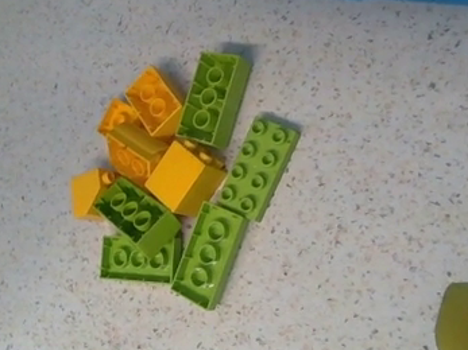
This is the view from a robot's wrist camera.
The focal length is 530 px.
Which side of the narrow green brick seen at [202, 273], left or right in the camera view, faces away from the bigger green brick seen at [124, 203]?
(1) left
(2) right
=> (2)
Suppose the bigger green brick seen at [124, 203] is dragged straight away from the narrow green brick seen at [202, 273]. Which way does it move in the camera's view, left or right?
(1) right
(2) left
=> (2)
